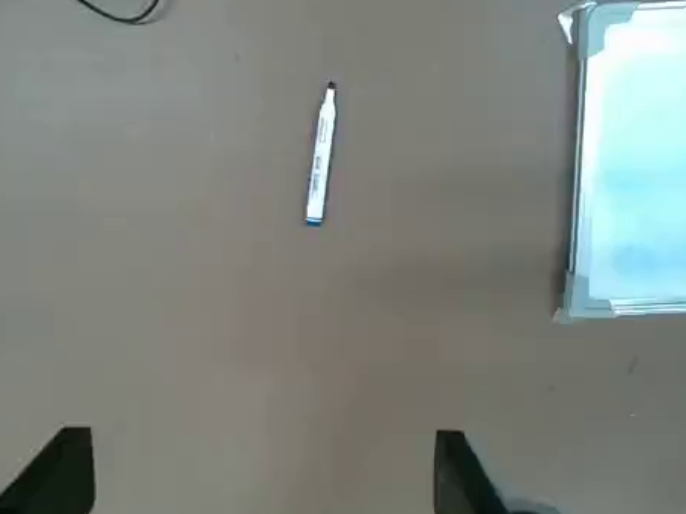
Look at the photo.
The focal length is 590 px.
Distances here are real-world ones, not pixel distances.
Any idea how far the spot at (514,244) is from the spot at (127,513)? 513 mm.
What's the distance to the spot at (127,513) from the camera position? 642 mm.
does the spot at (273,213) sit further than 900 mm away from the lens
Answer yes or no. No.
